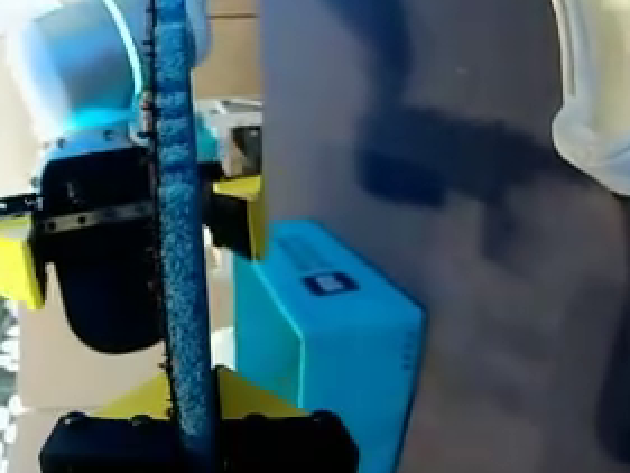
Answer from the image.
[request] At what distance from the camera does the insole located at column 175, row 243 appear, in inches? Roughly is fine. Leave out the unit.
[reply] 3
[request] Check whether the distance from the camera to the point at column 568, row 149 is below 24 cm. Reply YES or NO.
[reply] YES
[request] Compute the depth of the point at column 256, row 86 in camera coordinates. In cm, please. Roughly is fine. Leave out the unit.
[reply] 235
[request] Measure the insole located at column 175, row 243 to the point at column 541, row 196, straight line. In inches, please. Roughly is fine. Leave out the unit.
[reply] 13
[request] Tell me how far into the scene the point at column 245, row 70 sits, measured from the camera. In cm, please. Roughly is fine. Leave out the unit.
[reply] 230
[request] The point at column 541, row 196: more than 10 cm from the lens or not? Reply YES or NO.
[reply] YES
